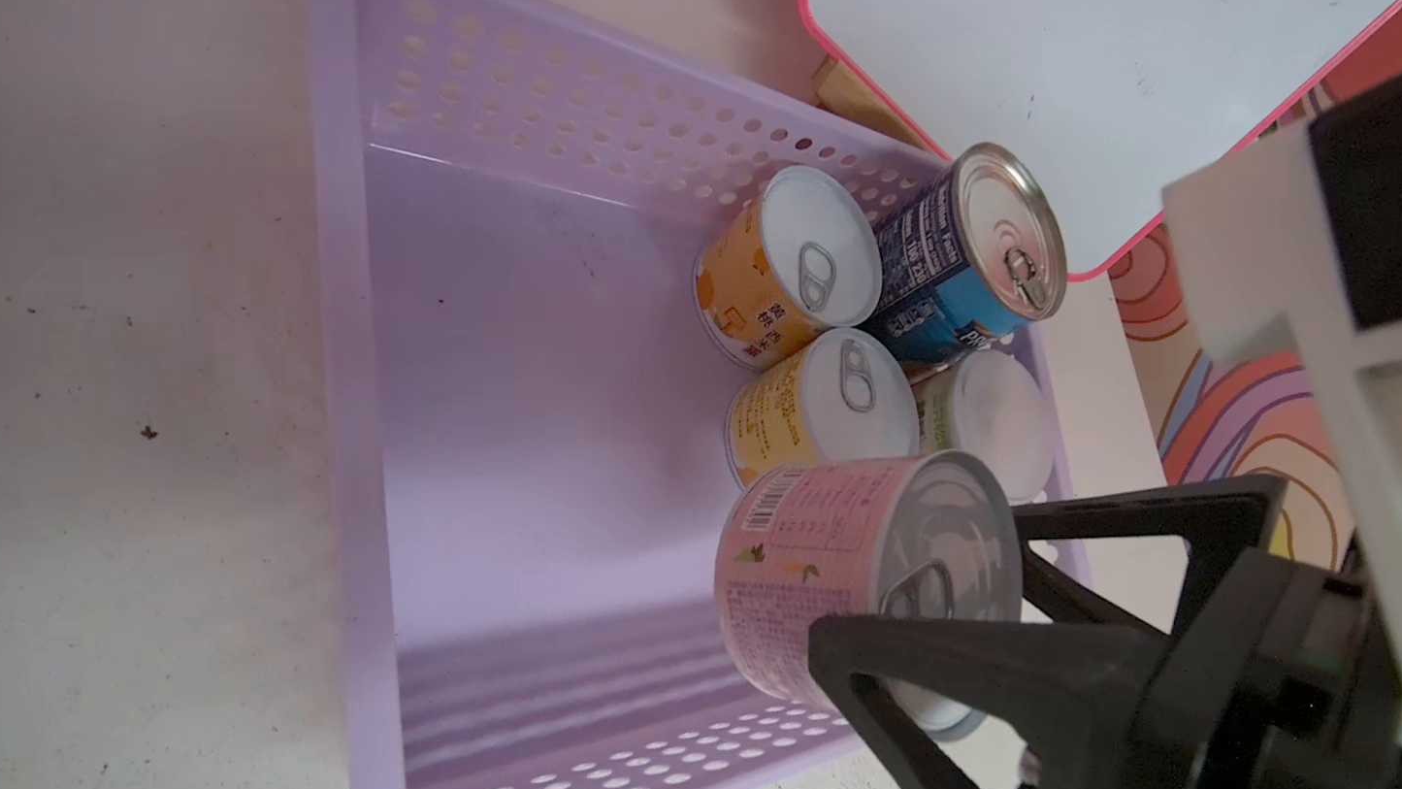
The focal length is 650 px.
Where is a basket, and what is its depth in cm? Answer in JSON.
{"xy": [539, 158], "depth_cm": 28.2}
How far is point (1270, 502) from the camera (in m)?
0.17
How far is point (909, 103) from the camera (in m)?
0.38
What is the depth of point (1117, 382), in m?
0.59
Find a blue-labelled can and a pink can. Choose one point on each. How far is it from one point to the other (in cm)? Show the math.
Blue-labelled can: pixel (972, 251), depth ≈ 29.3 cm
Pink can: pixel (850, 535), depth ≈ 16.6 cm
Difference in the image plane ≈ 13.2 cm
Depth difference = 29.3 - 16.6 = 12.7 cm
Total distance = √(difference in the image plane² + depth difference²) = √(13.2² + 12.7²) = 18.3 cm
